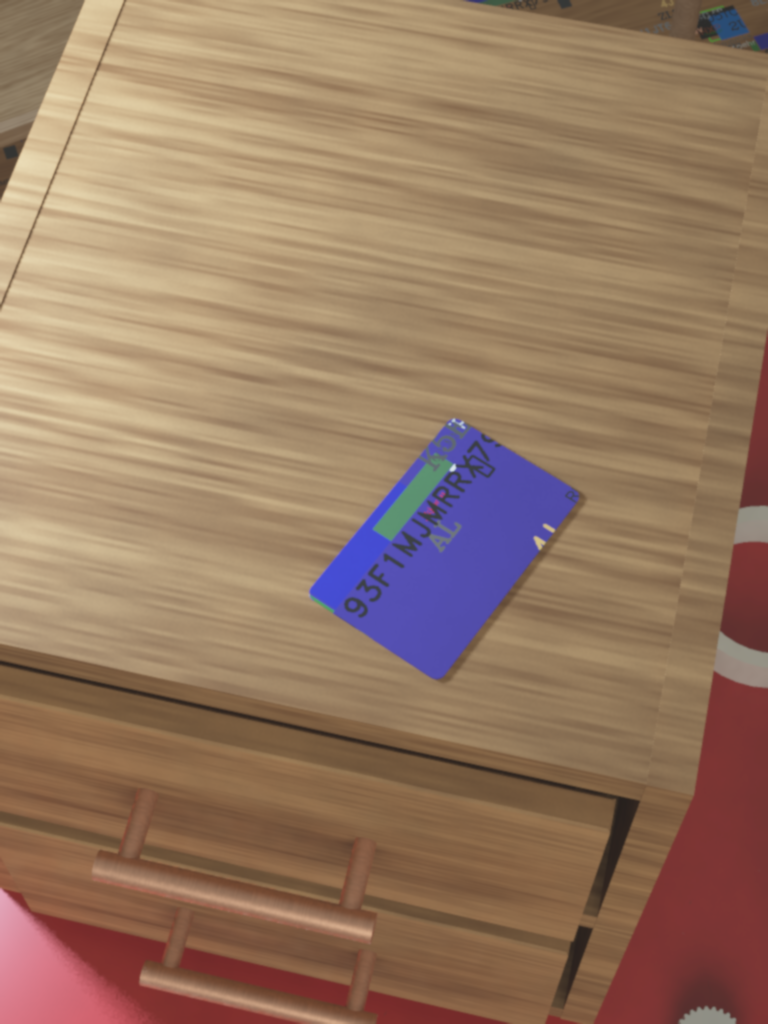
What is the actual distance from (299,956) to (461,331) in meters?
0.311

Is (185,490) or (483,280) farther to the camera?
(483,280)

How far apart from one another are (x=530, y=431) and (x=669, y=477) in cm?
5.1

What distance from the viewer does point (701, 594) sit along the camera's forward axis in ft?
1.988

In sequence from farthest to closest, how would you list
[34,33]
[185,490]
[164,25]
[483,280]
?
[34,33] → [164,25] → [483,280] → [185,490]

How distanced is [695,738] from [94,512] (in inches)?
8.43

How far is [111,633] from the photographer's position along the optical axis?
1.965 ft

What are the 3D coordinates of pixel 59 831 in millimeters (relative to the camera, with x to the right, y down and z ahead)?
(-131, 129, 737)

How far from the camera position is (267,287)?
666 millimetres

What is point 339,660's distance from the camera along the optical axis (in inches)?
23.41

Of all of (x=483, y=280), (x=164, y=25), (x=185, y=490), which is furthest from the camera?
(x=164, y=25)

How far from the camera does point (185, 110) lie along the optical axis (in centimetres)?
70.6

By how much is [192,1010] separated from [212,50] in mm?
433

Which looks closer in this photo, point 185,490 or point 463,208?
point 185,490

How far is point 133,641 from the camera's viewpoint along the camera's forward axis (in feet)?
1.961

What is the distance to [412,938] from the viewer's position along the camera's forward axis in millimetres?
743

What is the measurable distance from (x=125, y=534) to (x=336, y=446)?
0.259 ft

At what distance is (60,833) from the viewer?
0.736 m

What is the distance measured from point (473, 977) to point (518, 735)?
229 millimetres

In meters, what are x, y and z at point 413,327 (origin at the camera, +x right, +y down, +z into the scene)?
(0.011, -0.067, 0.658)

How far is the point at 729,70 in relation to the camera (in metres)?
0.717

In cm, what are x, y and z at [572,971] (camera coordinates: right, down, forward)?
(8.4, 20.6, 81.7)
